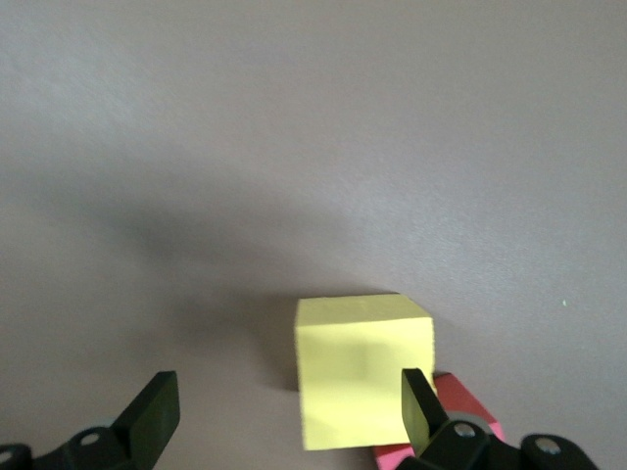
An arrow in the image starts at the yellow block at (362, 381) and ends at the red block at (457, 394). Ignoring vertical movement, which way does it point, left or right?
right

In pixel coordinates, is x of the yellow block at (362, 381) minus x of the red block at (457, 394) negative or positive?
negative

